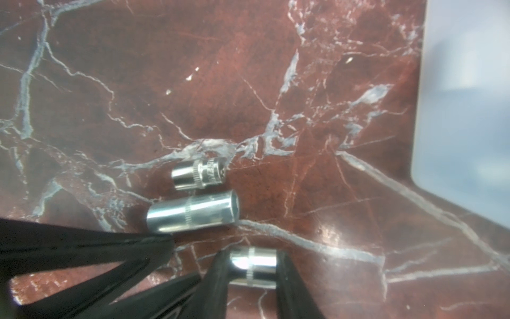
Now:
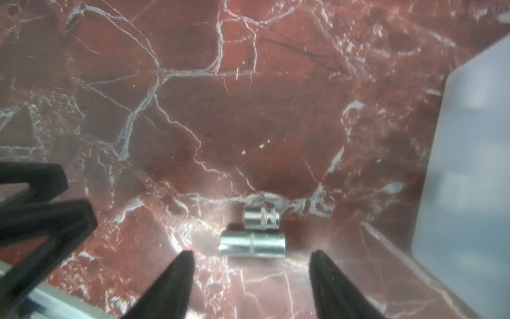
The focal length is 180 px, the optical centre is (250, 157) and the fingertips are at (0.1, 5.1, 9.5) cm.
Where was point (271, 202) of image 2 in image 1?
[214, 150]
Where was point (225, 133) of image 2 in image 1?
[141, 71]
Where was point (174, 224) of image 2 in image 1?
[102, 204]
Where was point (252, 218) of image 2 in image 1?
[182, 177]
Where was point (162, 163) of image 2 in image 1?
[73, 130]
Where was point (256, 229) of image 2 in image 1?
[194, 191]
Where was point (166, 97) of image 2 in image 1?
[60, 43]
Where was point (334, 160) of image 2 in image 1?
[287, 75]
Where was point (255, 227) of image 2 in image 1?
[190, 187]
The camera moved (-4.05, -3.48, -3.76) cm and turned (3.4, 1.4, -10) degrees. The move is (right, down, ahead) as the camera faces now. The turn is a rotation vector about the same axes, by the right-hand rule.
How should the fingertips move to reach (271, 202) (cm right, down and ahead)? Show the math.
Same point in image 1: (214, 150)
Lens distortion: small
With the camera's turn undone = (214, 150) rotated by (-3.4, -1.4, 10) degrees = (210, 154)
Shift in x = 210 - 271 = -61 px
Pixels from centre = 210 - 250 = -40 px
Depth = (focal length * move right - pixels from centre * move ahead) / shift = (180 * (-4.05) - (-40) * (-3.76)) / (-61) = (-729 - 150.4) / (-61) = -879.4 / (-61) = 14.4 cm
Right of the camera ≈ 1.7 cm
Down from the camera ≈ 3.4 cm
From the fingertips = (right, down, depth) - fingertips = (1.7, 3.4, 14.4) - (0.1, 5.1, 9.5) = (1.6, -1.7, 4.9) cm
Between the fingers? no
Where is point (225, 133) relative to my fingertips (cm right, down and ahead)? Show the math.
Same point in image 1: (141, 71)
Lens distortion: small
With the camera's turn undone = (141, 71) rotated by (-3.4, -1.4, 10) degrees = (154, 65)
Shift in x = 154 - 225 = -71 px
Pixels from centre = 154 - 250 = -96 px
Depth = (focal length * move right - pixels from centre * move ahead) / shift = (180 * (-4.05) - (-96) * (-3.76)) / (-71) = (-729 - 360.96) / (-71) = -1089.96 / (-71) = 15.4 cm
Right of the camera ≈ -2.1 cm
Down from the camera ≈ -1.9 cm
From the fingertips = (right, down, depth) - fingertips = (-2.1, -1.9, 15.4) - (0.1, 5.1, 9.5) = (-2.2, -7.0, 5.9) cm
Between the fingers? no
